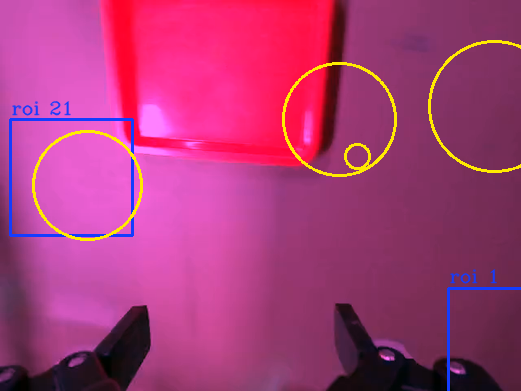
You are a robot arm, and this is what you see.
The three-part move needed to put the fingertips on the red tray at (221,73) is 0.06 m to the left, 0.20 m up and 0.35 m forward.
